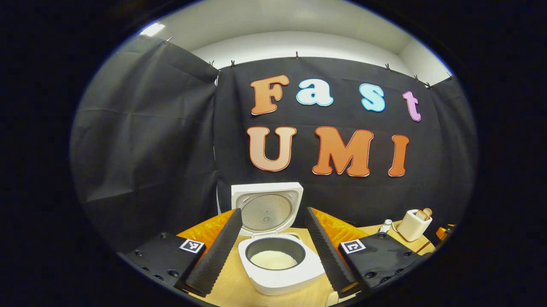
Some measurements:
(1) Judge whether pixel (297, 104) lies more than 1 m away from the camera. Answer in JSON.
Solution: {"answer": false}
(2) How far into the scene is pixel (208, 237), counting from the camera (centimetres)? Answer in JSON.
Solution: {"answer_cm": 8}
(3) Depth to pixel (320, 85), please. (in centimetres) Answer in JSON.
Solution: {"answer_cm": 72}
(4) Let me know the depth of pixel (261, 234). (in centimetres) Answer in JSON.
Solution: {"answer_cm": 40}
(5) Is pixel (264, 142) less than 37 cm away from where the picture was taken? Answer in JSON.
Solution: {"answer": false}
